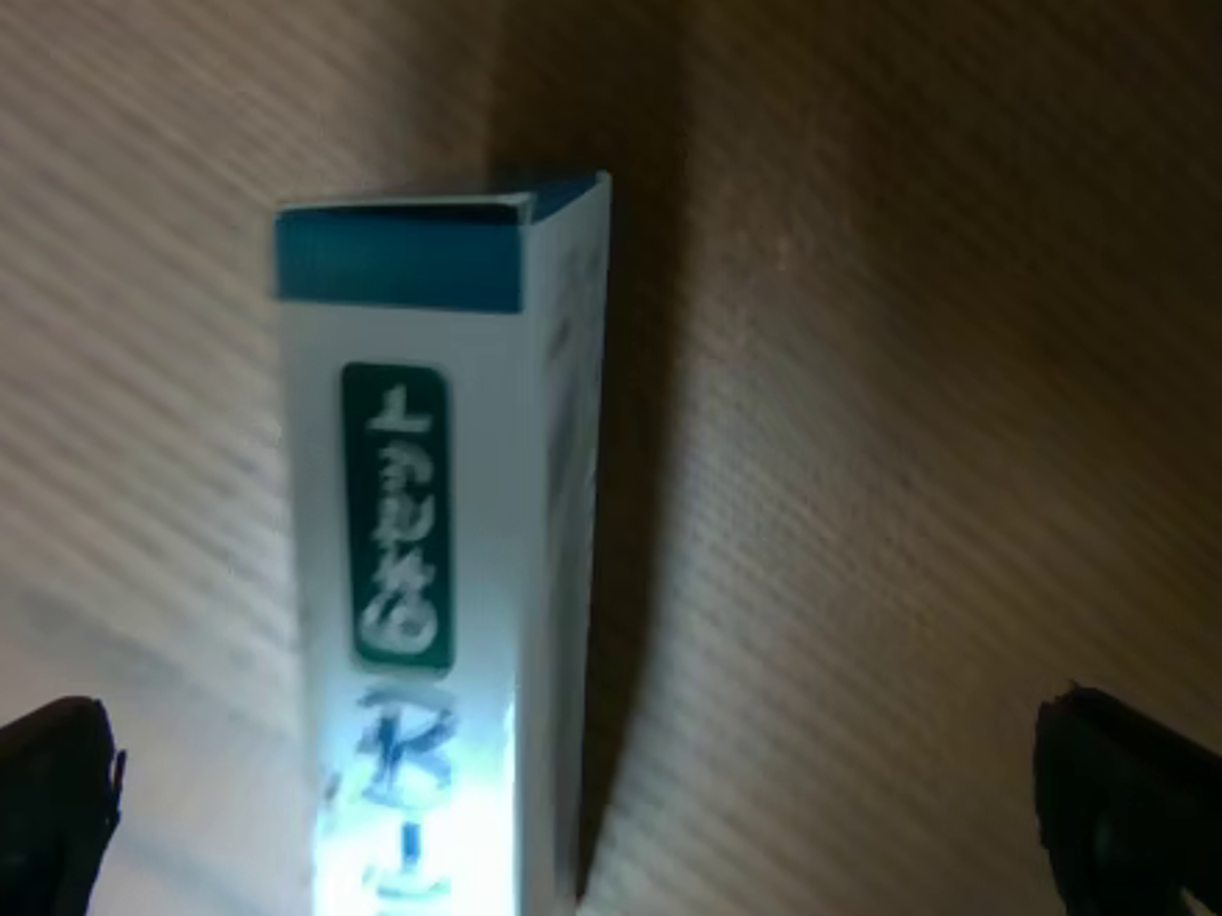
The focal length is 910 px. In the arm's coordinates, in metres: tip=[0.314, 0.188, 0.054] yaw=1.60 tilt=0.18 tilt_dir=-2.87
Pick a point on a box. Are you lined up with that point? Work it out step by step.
Box: at (438, 290)
Where the gripper would land: (601, 510)
Gap right in the picture ~ -0.013 m
Gap up in the picture ~ 0.048 m
Picture right, in the arm's axes = (cos(yaw), sin(yaw)) = (cos(1.60), sin(1.60)) = (-0.029, 1.000)
Picture up, in the arm's axes = (-sin(yaw), cos(yaw)) = (-1.000, -0.029)
Move = gap right * picture right + gap up * picture up = -0.013 * (-0.029, 1.000) + 0.048 * (-1.000, -0.029) = (-0.048, -0.014) m
Goal = tip + move = (0.314, 0.188) + (-0.048, -0.014) = (0.266, 0.174) m
Length of the move = sqrt((-0.048)**2 + (-0.014)**2) = 0.050 m
Lined up (within 0.02 m)? 0.050 >= 0.02, so no
